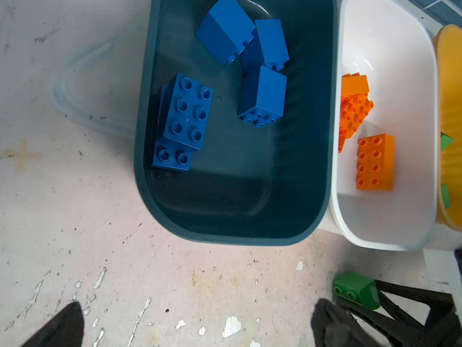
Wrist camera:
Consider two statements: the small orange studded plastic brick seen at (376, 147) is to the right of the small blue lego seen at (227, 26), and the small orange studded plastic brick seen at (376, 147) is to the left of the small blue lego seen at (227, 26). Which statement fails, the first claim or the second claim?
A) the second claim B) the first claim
A
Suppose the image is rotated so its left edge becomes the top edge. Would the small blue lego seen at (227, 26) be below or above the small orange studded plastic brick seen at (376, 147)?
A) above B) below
A
